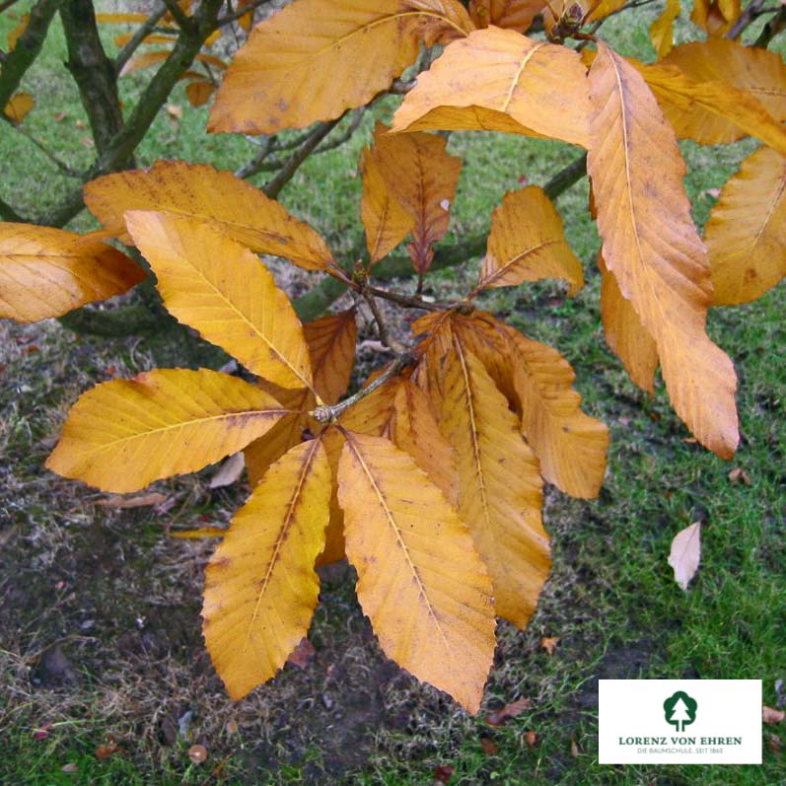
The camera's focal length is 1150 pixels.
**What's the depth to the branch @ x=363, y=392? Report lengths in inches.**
I'd estimate 23.6 inches.

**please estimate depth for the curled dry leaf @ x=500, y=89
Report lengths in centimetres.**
I'd estimate 46.6 centimetres.

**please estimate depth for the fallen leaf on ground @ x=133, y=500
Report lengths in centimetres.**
105.3 centimetres or so.

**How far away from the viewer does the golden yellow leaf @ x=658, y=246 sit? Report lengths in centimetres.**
It's roughly 49.5 centimetres from the lens.

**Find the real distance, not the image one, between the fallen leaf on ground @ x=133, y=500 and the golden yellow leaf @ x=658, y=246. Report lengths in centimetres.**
Roughly 67.9 centimetres.

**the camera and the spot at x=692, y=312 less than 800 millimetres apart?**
Yes

